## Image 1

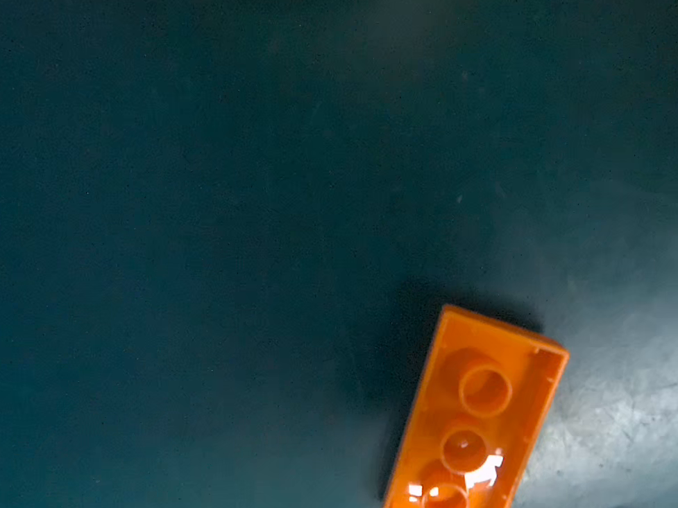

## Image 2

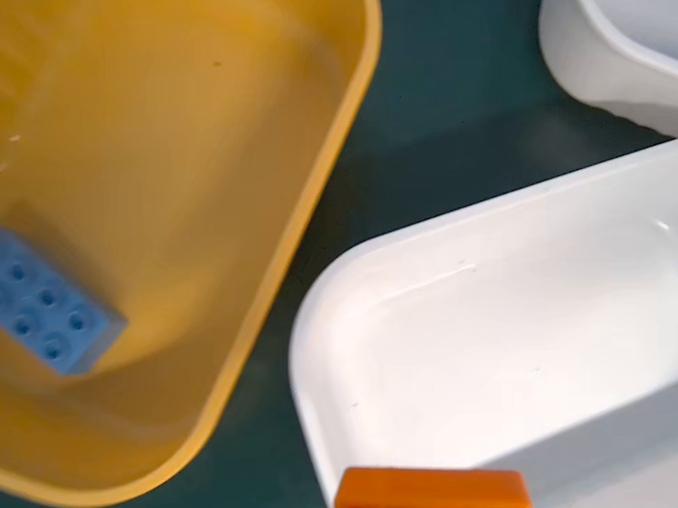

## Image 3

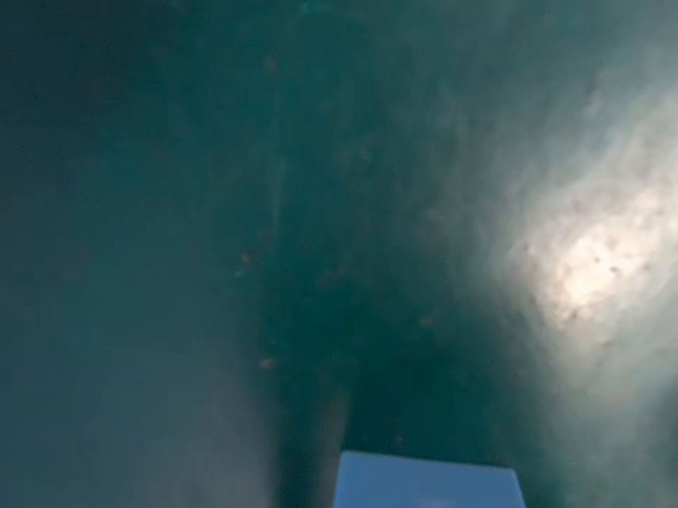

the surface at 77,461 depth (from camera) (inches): 3
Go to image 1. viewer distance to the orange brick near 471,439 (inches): 4
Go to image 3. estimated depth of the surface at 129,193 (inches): 3
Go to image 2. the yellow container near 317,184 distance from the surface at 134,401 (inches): 6
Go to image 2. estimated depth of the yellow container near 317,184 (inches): 8
